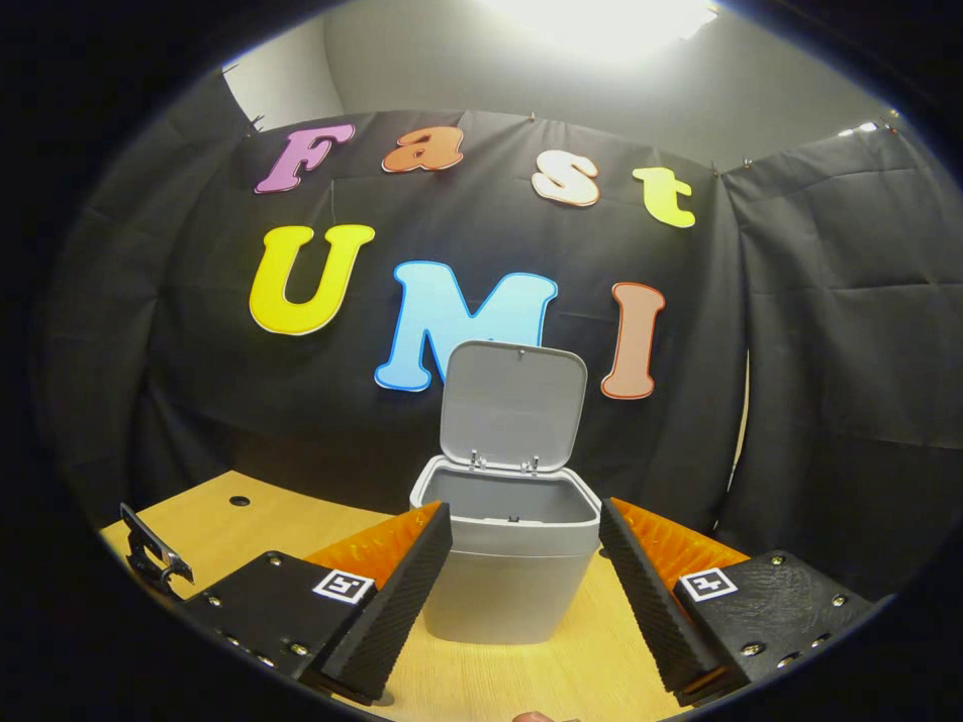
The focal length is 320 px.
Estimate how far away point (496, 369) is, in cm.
43.9
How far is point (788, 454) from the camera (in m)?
0.578
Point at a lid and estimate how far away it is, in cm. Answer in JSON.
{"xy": [515, 385], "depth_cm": 44.7}
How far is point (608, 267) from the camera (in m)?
0.731
